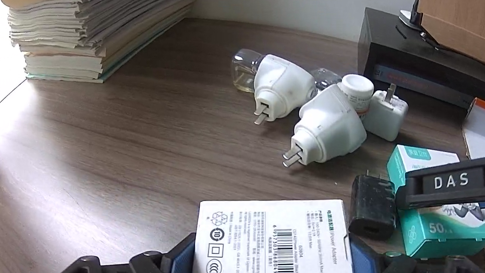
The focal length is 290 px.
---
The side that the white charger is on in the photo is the right.
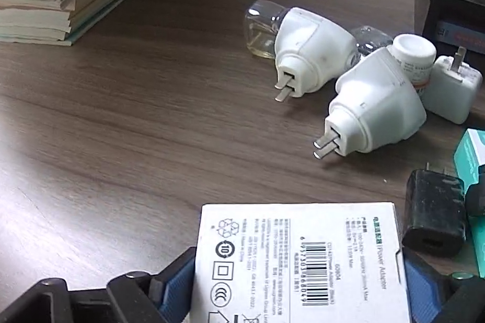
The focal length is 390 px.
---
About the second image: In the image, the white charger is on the right.
